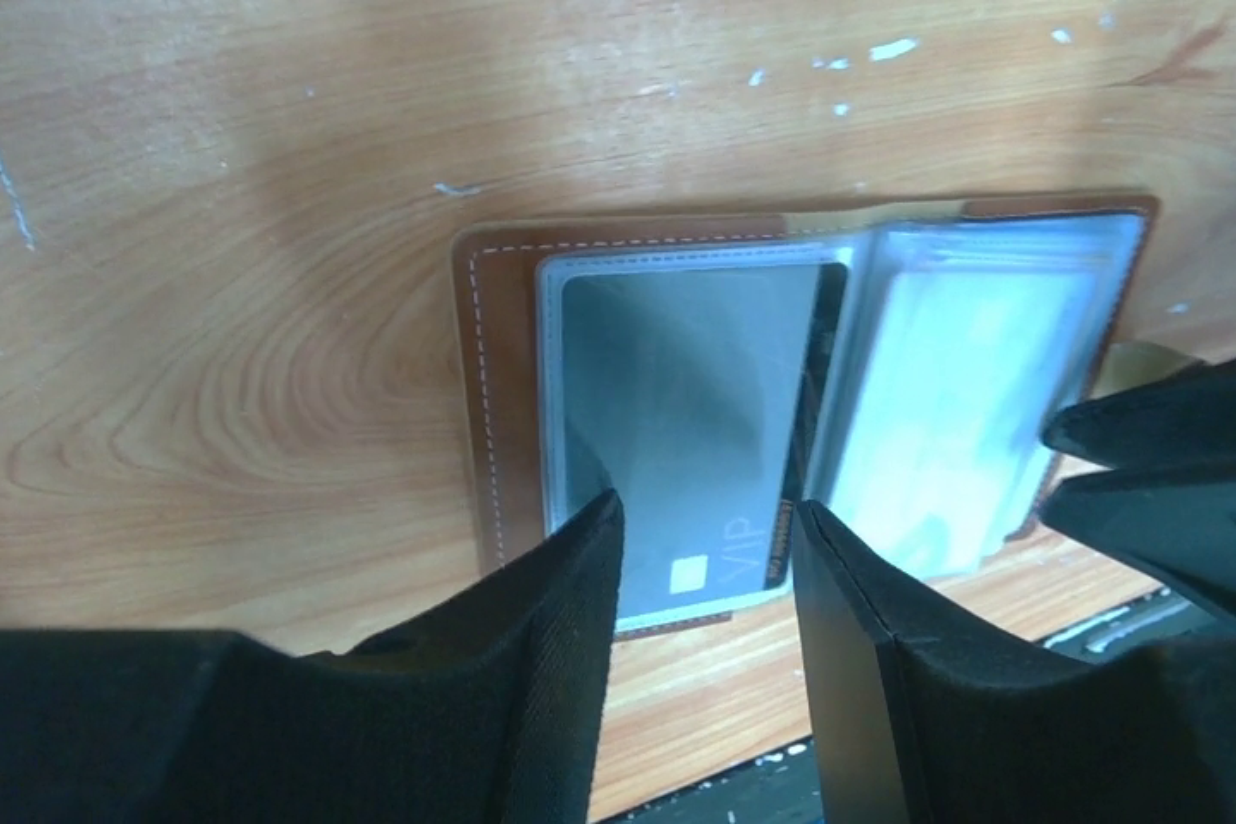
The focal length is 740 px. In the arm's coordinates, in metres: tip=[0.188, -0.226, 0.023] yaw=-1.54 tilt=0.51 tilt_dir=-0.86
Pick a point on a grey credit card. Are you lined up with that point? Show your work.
Grey credit card: pixel (692, 412)
Going straight down, the gripper lands at: (685, 479)
Offset right in the image ≈ 0.001 m
Offset up in the image ≈ 0.016 m
Image right, in the arm's axes = (cos(yaw), sin(yaw)) = (cos(-1.54), sin(-1.54)) = (0.031, -1.000)
Image up, in the arm's axes = (-sin(yaw), cos(yaw)) = (1.000, 0.031)
Move = offset right × image right + offset up × image up = 0.001 × (0.031, -1.000) + 0.016 × (1.000, 0.031) = (0.016, -0.001) m
Target = tip + move = (0.188, -0.226) + (0.016, -0.001) = (0.204, -0.227) m
Length of the move = √(0.016² + (-0.001)²) = 0.016 m
Lined up (within 0.02 m)? 0.016 < 0.02, so yes
